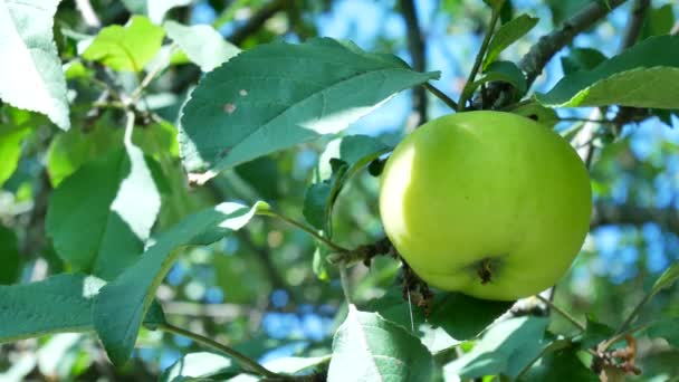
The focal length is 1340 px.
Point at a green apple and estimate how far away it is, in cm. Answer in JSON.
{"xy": [485, 203], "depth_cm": 41.1}
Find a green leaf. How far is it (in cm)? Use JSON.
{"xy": [283, 101], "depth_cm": 42.6}
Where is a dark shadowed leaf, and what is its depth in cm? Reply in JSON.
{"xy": [152, 271], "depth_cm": 42.6}
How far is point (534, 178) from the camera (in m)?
0.415
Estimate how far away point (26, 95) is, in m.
0.443
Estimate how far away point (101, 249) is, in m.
0.569
